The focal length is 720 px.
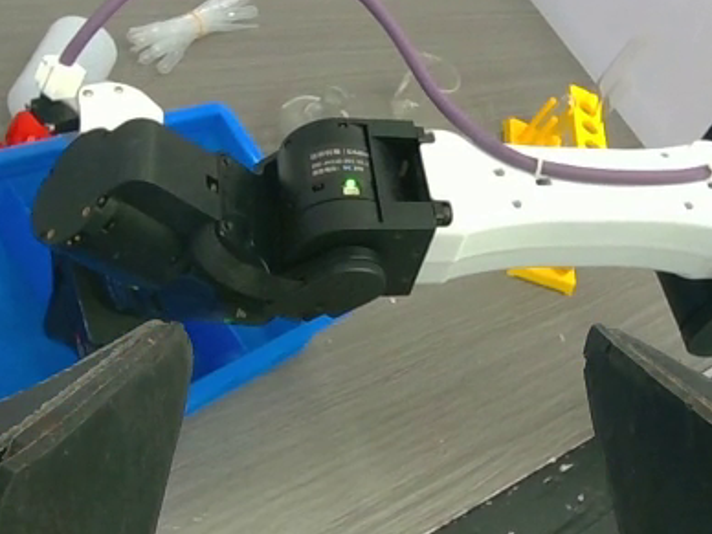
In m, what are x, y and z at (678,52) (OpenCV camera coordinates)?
(0.439, -0.293, 0.945)

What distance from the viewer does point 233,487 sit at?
517 mm

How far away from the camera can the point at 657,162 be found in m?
0.364

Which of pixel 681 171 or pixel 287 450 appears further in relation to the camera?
pixel 287 450

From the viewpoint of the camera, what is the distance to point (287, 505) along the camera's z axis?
52.3 centimetres

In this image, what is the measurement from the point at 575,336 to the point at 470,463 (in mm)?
201

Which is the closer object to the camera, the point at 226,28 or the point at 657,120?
the point at 226,28

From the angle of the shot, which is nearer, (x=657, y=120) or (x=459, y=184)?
(x=459, y=184)

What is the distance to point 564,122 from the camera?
788mm

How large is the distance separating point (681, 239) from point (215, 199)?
0.758ft

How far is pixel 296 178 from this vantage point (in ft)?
1.084

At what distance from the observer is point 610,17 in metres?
1.017

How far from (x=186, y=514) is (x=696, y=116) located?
32.30 inches

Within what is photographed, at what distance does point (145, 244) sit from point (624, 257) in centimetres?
23.7

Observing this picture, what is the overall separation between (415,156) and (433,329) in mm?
339

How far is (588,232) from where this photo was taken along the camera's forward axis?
34.7cm

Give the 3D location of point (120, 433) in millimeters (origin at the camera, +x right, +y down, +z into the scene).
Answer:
(-36, 26, 114)

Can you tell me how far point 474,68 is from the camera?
91.6 cm

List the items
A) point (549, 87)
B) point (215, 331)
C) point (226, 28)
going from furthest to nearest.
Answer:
point (549, 87), point (226, 28), point (215, 331)

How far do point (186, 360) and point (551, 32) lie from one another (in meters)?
1.022

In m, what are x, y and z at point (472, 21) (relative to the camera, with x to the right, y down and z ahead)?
(0.161, -0.339, 0.977)

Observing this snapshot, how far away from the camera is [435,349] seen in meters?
0.648

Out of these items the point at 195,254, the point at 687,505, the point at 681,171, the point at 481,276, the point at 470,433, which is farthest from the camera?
the point at 481,276
